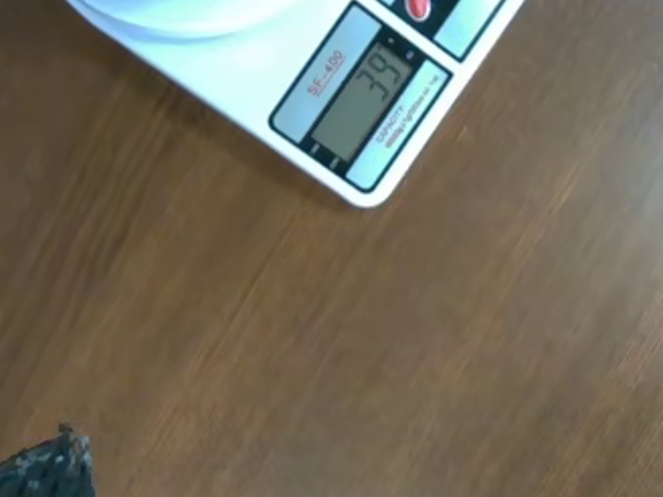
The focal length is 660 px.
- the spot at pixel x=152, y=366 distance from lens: 31.5 centimeters
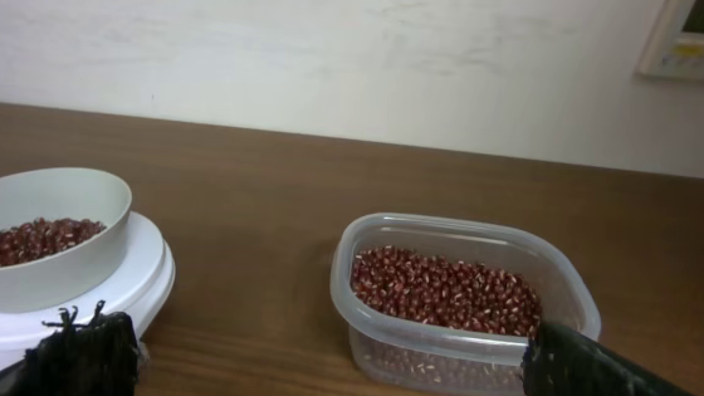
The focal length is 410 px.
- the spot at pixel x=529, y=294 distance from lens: 30.3 centimeters
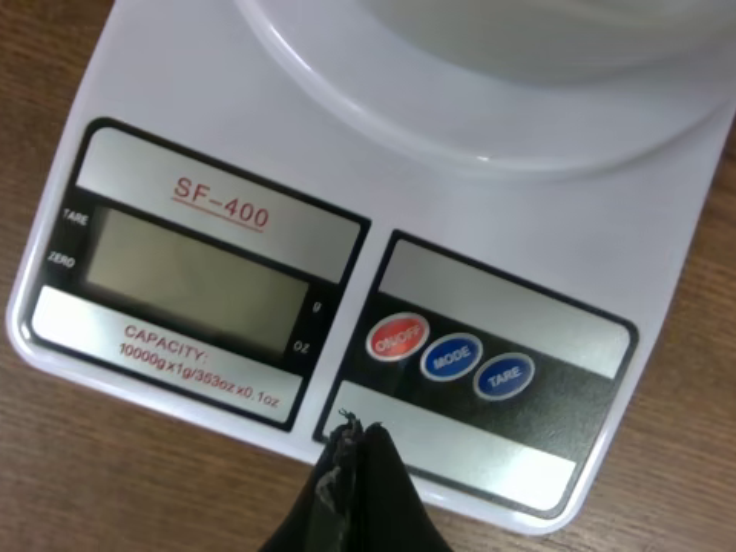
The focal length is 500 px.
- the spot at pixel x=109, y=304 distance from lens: 11.8 centimeters
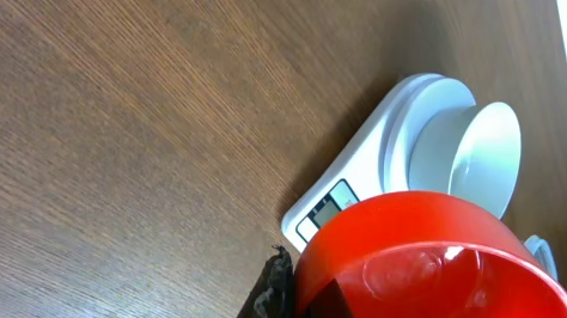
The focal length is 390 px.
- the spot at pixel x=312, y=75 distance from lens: 29.3 centimeters
